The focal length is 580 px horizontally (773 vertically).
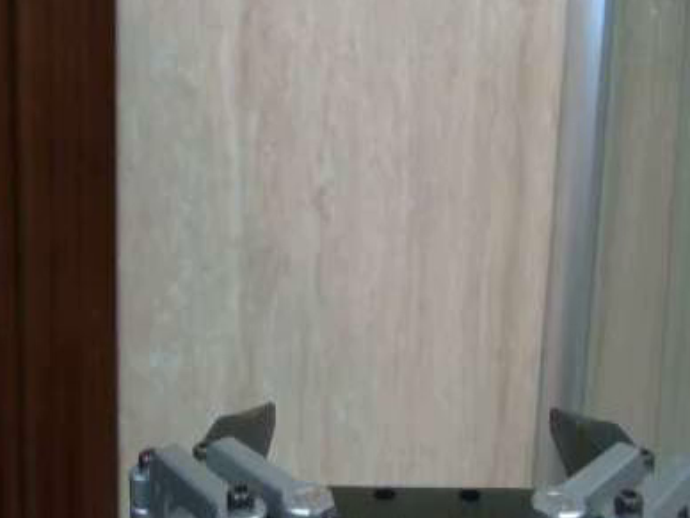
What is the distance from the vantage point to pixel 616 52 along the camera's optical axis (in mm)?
650

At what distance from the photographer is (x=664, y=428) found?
0.65 m

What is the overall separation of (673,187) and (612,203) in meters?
0.07

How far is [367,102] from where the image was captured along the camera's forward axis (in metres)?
0.42

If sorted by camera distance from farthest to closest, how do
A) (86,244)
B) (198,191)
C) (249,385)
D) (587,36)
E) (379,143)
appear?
(587,36)
(379,143)
(249,385)
(198,191)
(86,244)

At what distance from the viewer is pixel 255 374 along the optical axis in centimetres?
38.9

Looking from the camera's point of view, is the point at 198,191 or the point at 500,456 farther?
the point at 500,456

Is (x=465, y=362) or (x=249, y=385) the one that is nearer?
(x=249, y=385)

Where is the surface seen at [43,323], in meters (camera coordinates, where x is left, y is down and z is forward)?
(0.138, 0.022, 0.281)

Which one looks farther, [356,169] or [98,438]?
[356,169]

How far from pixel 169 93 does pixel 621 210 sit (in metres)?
0.54

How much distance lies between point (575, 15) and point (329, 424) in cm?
40.8

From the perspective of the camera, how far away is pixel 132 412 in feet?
1.10

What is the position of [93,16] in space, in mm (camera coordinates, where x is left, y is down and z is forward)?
(115, -84, 275)

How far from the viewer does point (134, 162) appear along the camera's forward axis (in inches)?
12.53

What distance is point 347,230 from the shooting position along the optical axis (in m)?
0.43

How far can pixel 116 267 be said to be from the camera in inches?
11.66

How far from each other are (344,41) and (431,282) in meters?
0.17

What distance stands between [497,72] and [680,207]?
28.3cm

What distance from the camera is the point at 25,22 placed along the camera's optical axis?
0.856 feet

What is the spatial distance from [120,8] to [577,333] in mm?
543

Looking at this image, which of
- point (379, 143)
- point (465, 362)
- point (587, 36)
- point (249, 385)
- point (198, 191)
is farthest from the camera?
point (587, 36)

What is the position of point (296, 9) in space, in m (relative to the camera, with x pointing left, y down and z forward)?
(0.031, -0.121, 0.376)
